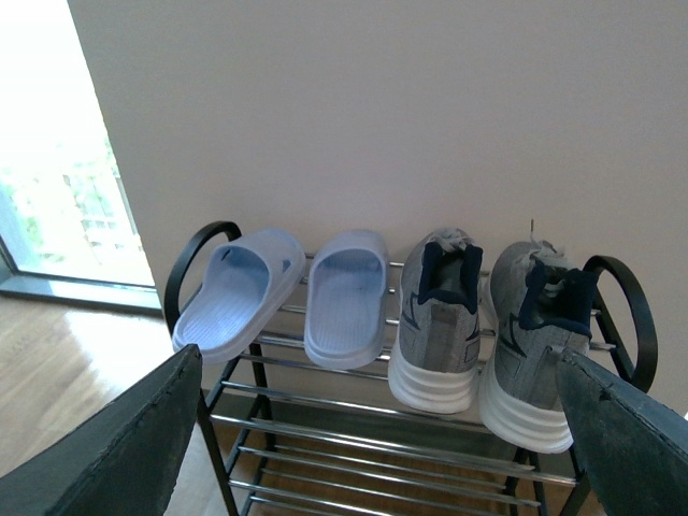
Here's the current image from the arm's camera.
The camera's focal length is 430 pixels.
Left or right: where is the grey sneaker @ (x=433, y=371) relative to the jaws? right
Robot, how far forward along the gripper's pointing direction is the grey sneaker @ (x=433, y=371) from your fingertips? 192 millimetres
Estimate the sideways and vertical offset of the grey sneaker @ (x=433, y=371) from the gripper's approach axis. 67 millimetres right; 191 millimetres down
